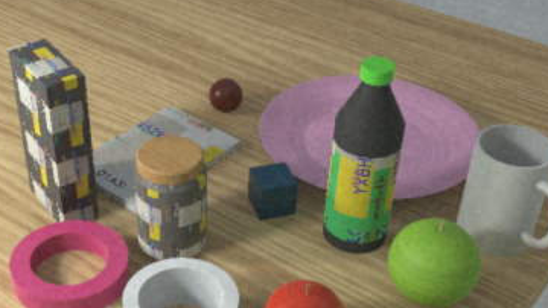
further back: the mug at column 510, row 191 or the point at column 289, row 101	The point at column 289, row 101.
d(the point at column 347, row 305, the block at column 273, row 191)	14.9 cm.
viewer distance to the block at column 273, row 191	88.8 cm.
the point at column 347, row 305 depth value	80.9 cm.
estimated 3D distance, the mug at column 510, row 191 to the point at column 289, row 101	33.3 cm.
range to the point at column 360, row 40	124.7 cm.
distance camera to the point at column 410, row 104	108.9 cm.
